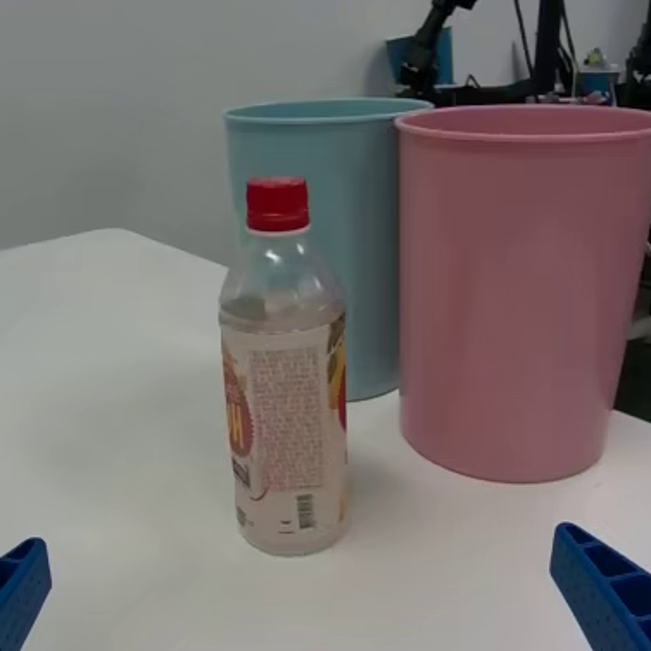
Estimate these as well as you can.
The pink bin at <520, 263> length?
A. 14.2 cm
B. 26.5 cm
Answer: B. 26.5 cm
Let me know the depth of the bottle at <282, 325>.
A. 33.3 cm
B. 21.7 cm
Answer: A. 33.3 cm
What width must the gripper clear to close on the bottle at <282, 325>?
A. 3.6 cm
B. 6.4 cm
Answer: B. 6.4 cm
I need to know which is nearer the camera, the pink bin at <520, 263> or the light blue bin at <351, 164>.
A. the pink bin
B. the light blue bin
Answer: A. the pink bin
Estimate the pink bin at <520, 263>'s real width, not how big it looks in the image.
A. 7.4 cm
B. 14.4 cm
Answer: B. 14.4 cm
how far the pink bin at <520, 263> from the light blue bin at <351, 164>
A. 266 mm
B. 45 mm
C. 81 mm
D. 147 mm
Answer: D. 147 mm
